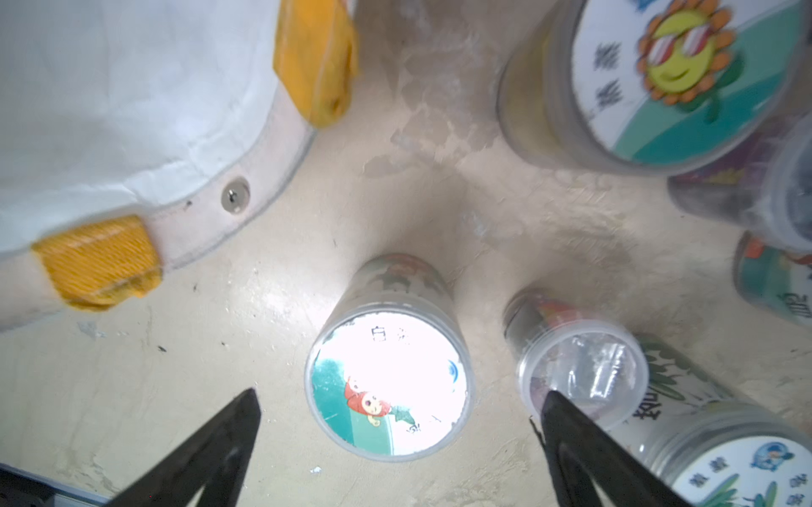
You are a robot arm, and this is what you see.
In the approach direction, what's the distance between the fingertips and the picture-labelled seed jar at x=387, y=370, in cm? 3.7 centimetres or so.
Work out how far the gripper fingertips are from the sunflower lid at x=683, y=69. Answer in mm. Close to 149 millimetres.
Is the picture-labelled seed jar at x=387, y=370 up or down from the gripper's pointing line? It's down in the gripper's frame.
